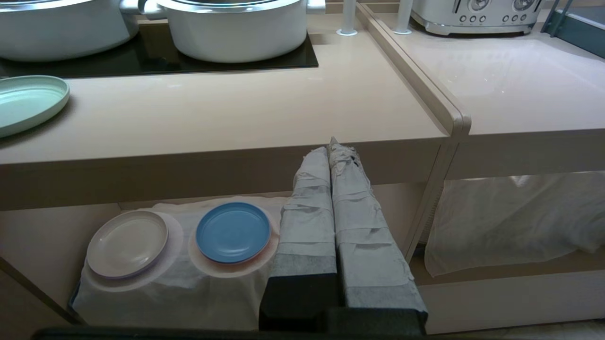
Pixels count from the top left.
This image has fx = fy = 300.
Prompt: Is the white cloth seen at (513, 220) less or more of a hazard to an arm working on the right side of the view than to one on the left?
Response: More

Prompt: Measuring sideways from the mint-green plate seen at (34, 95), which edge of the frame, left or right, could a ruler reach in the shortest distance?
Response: Left

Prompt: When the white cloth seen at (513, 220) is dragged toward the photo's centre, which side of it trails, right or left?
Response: Right

